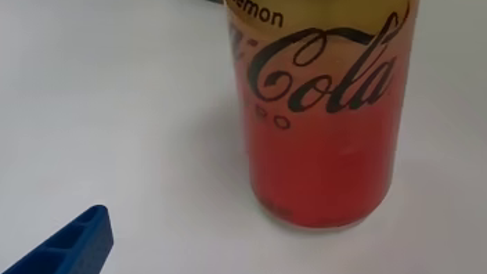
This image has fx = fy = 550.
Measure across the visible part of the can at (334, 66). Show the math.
Physical span ≈ 6.1 cm
Opposite edges: (232, 51), (406, 77)
Span in the image = √((406 − 232)² + (77 − 51)²) = 176 px
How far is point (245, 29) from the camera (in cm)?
17.0
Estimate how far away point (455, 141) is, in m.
0.271
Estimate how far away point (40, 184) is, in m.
0.253
